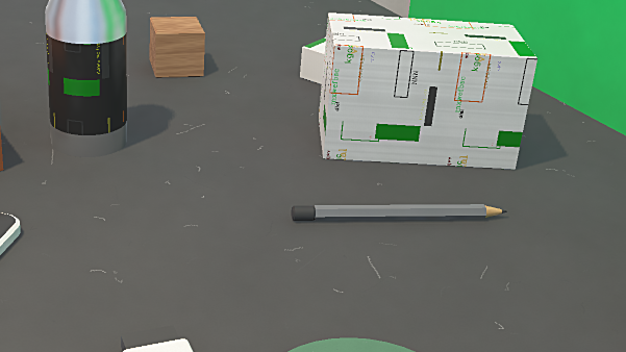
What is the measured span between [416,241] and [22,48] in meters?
0.383

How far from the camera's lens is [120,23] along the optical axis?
54.6cm

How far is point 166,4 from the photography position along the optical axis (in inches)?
33.67

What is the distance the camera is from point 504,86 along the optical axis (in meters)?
0.576

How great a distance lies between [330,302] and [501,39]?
0.769 feet

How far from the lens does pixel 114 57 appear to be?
0.550 m

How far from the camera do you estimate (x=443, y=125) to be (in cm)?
58.7

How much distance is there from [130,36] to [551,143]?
0.356 metres

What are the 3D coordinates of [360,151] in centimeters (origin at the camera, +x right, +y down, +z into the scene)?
(3.1, -1.6, 59.3)

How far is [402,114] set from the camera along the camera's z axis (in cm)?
58.2

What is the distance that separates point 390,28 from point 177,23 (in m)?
0.186

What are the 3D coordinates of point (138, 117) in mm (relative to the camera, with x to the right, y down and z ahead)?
(-120, -40, 629)

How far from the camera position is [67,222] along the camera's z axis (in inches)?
19.72

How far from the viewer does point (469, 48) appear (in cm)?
57.3
